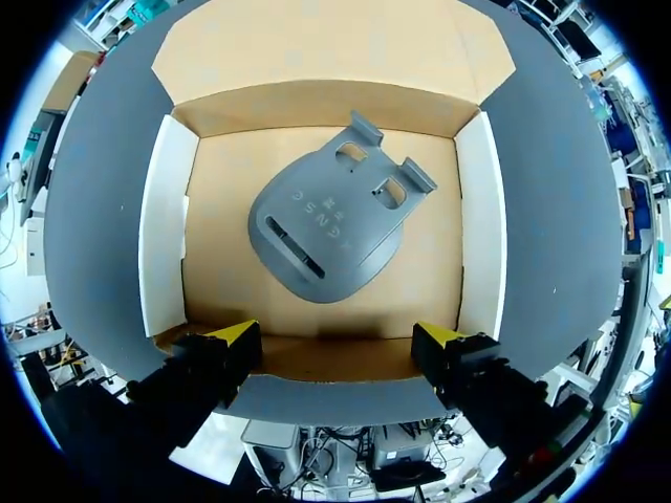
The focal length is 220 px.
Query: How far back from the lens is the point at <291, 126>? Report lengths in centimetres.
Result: 13.0 cm
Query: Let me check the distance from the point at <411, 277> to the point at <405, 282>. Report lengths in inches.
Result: 0.2 in
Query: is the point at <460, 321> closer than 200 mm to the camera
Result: yes
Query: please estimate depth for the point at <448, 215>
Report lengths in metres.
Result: 0.126 m
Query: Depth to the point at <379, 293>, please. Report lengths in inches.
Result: 5.0 in
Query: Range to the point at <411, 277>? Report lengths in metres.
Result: 0.126 m
